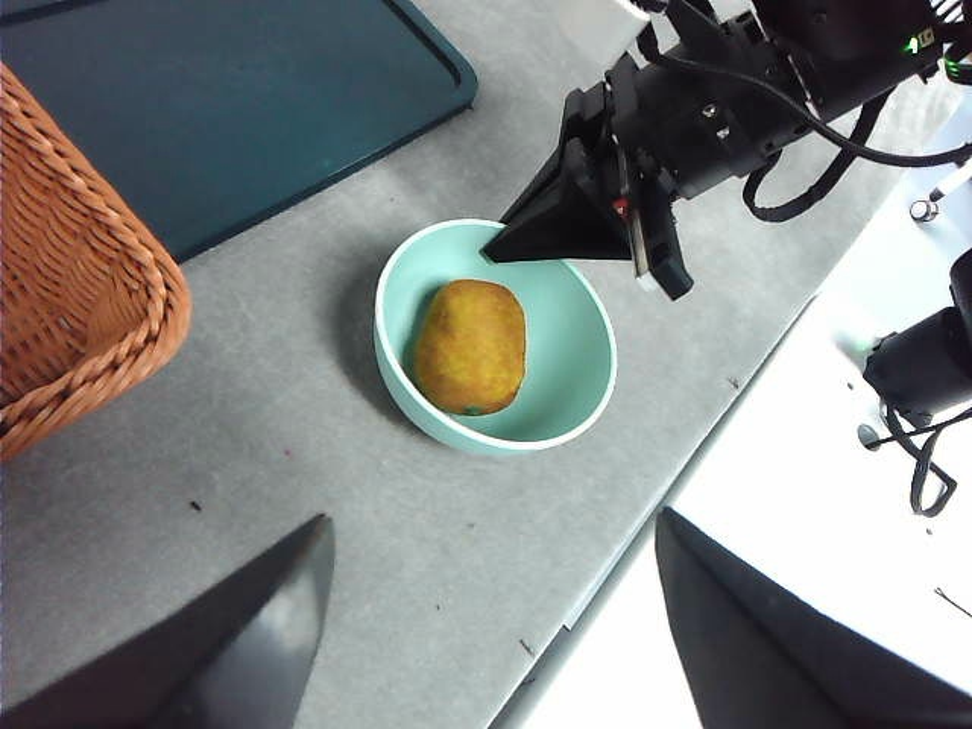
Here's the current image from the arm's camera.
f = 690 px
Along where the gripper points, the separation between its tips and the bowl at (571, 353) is 232 mm.
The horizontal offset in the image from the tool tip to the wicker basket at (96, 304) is 161 mm to the left.
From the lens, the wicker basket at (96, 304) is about 276 mm away.
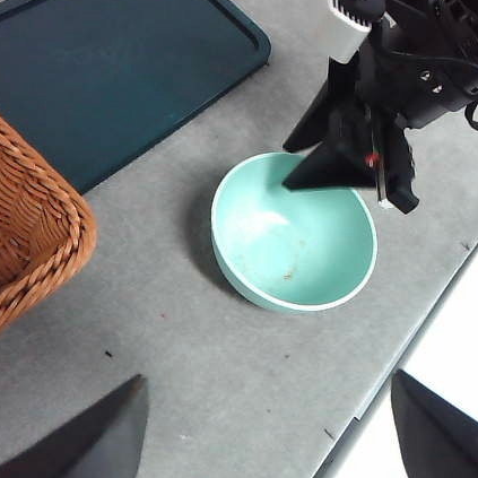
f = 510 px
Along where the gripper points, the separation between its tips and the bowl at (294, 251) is 279 mm.
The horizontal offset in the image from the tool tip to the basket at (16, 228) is 164 mm to the left.
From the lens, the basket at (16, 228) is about 328 mm away.
